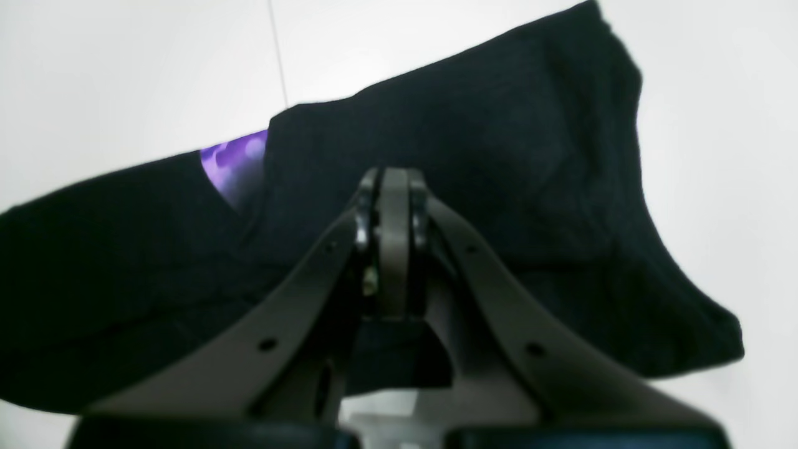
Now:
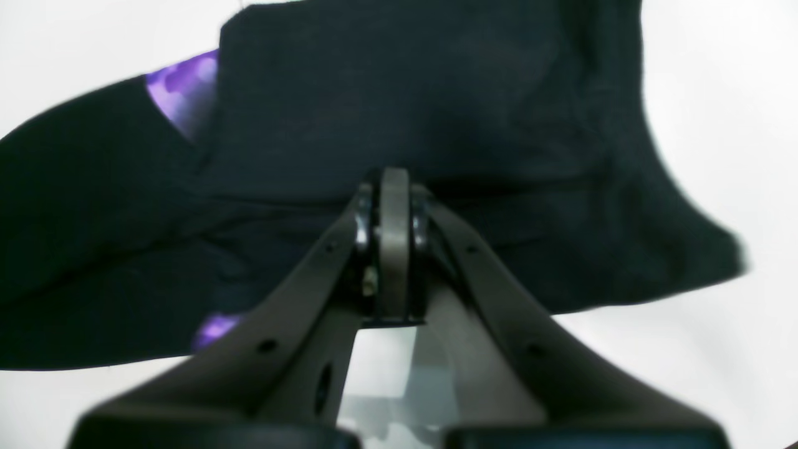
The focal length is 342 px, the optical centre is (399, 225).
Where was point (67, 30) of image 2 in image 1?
[117, 101]
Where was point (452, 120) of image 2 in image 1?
[463, 202]
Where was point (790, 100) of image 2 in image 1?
[766, 190]
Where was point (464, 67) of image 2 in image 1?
[474, 156]
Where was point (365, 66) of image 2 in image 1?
[387, 153]
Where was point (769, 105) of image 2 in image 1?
[747, 194]
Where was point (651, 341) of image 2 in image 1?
hidden
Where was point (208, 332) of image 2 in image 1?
hidden
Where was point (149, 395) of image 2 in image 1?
on the gripper
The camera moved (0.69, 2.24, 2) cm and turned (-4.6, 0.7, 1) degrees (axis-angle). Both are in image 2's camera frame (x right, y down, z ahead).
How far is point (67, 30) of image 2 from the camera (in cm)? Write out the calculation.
In image 1: (117, 101)
Lens distortion: too large to triangulate
Depth by eye: about 23.7 cm
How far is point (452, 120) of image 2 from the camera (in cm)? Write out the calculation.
In image 1: (463, 202)
Lens distortion: small
Without the rotation = (463, 202) rotated by (4.6, -0.7, -1) degrees = (459, 173)
Disparity in y = 173 - 120 = 53 px
Pixels from centre = 173 - 225 = -52 px
Depth = (focal length * move down - pixels from centre * move ahead) / disparity = (342 * 2.24 - (-52) * 2) / 53 = (766.08 - (-104)) / 53 = 870.08 / 53 = 16.4 cm
